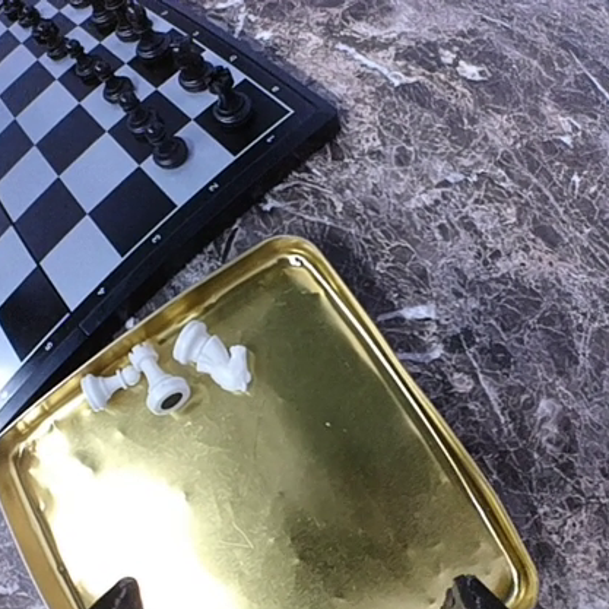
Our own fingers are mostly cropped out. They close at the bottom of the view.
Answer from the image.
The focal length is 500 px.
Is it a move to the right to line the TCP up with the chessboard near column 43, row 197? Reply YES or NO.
NO
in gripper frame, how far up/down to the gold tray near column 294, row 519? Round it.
Down: 5 centimeters
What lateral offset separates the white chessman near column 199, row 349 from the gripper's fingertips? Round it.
Left: 4 centimeters
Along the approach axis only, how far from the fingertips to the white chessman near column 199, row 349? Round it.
11 centimeters
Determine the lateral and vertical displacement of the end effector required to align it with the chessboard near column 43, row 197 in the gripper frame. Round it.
Left: 12 centimeters, up: 6 centimeters
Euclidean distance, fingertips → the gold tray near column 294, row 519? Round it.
9 centimeters
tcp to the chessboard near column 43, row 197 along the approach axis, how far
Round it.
16 centimeters
